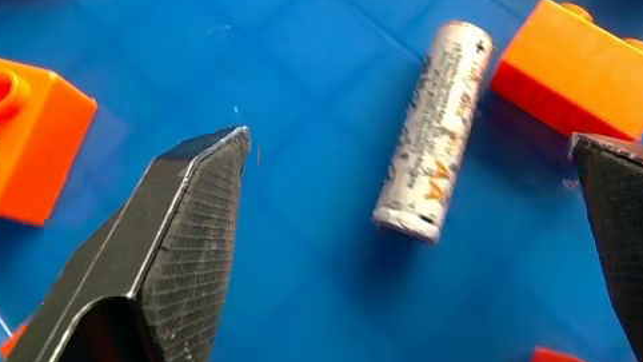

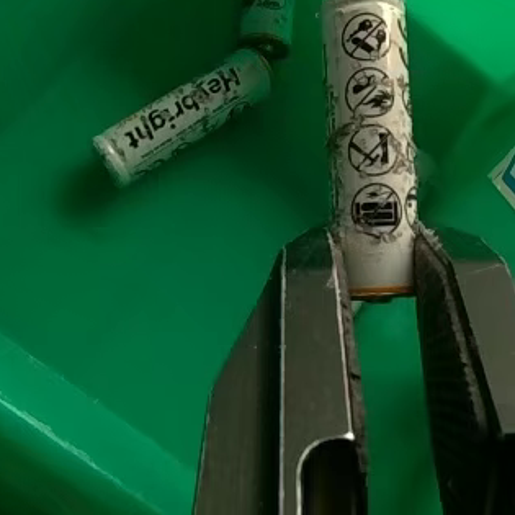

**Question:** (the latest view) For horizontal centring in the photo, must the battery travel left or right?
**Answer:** right

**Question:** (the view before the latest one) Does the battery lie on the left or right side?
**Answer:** right

